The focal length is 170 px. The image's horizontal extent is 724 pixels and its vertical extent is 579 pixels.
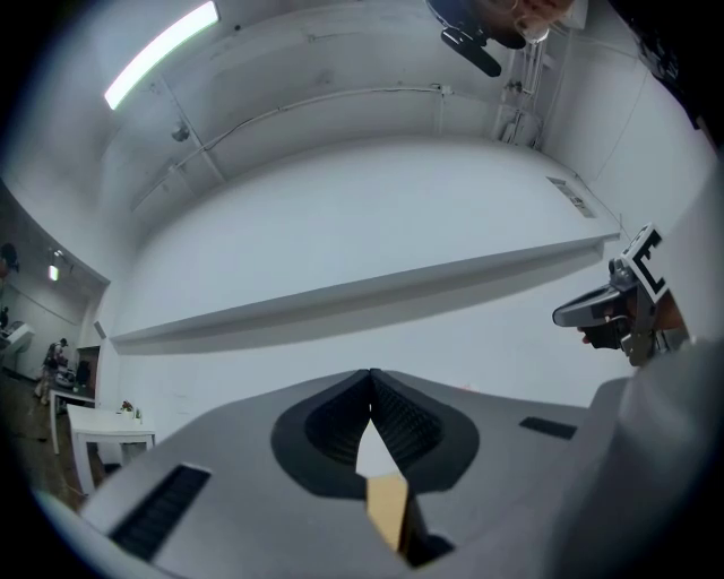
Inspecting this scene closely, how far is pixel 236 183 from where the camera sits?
1280mm

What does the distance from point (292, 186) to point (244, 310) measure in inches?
35.92

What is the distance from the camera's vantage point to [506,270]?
30.77 inches

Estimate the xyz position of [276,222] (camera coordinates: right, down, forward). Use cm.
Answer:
(-50.9, -37.4, 87.4)

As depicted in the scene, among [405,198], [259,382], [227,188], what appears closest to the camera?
[259,382]

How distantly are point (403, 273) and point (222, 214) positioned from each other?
1.424 m

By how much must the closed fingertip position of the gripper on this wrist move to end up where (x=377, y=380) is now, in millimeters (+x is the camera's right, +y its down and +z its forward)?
(-1, 3, -14)

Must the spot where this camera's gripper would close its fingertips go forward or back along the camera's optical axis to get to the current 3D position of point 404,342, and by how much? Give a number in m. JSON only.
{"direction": "forward", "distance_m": 0.569}

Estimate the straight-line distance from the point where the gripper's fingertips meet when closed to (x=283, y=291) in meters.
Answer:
0.642

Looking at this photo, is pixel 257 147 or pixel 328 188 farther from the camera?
pixel 257 147

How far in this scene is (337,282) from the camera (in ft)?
2.118

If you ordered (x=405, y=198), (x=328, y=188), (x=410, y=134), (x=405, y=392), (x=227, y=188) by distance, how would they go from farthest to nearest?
(x=410, y=134), (x=227, y=188), (x=328, y=188), (x=405, y=198), (x=405, y=392)

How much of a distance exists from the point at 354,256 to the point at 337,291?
0.161 metres

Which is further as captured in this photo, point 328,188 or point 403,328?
point 328,188

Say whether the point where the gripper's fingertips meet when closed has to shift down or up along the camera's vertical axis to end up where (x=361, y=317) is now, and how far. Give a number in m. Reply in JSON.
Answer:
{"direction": "down", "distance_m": 0.079}

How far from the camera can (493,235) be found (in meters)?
0.687

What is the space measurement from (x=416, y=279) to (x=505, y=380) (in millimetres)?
588

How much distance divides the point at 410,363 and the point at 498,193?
3.761ft

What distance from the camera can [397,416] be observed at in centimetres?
7.7

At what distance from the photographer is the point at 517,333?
0.629 meters

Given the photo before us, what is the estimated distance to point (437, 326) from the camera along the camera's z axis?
69.5 centimetres

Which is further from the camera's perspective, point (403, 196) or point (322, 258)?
point (403, 196)

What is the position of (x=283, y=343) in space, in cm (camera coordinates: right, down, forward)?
(-38.0, 25.7, 72.0)

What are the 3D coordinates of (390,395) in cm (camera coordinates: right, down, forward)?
(1.3, 5.8, 8.3)

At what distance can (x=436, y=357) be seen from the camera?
0.635m

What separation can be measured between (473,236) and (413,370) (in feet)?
2.116

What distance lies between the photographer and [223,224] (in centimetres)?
96.7
